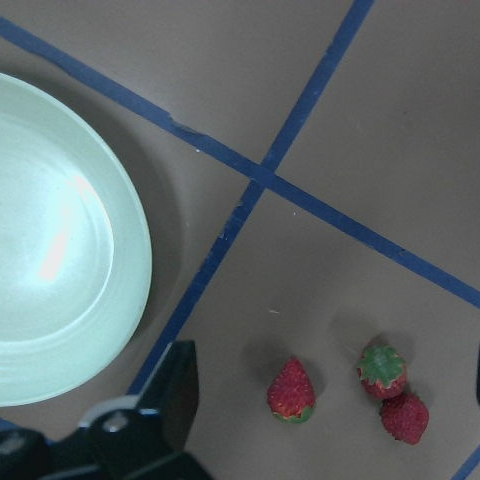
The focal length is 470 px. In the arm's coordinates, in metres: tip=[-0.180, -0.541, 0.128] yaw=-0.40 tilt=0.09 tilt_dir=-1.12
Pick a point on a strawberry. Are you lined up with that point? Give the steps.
Strawberry: at (290, 392)
Going straight down, the gripper lands at: (309, 243)
Error right in the picture ~ -0.015 m
Error up in the picture ~ -0.091 m
Picture right, in the arm's axes = (cos(yaw), sin(yaw)) = (cos(-0.40), sin(-0.40)) = (0.921, -0.389)
Picture up, in the arm's axes = (-sin(yaw), cos(yaw)) = (0.389, 0.921)
Move = error right * picture right + error up * picture up = -0.015 * (0.921, -0.389) + (-0.091) * (0.389, 0.921) = (-0.049, -0.078) m
Goal = tip + move = (-0.180, -0.541) + (-0.049, -0.078) = (-0.229, -0.619) m
Length of the move = sqrt((-0.049)**2 + (-0.078)**2) = 0.092 m
Lined up (within 0.02 m)? 0.092 >= 0.02, so no
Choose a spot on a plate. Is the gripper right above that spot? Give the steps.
Plate: at (64, 250)
Going straight down, the gripper lands at: (309, 243)
Error right in the picture ~ -0.145 m
Error up in the picture ~ 0.003 m
Picture right, in the arm's axes = (cos(yaw), sin(yaw)) = (cos(-0.40), sin(-0.40)) = (0.921, -0.389)
Picture up, in the arm's axes = (-sin(yaw), cos(yaw)) = (0.389, 0.921)
Move = error right * picture right + error up * picture up = -0.145 * (0.921, -0.389) + 0.003 * (0.389, 0.921) = (-0.132, 0.059) m
Goal = tip + move = (-0.180, -0.541) + (-0.132, 0.059) = (-0.312, -0.482) m
Length of the move = sqrt((-0.132)**2 + 0.059**2) = 0.145 m
Lined up (within 0.02 m)? 0.145 >= 0.02, so no
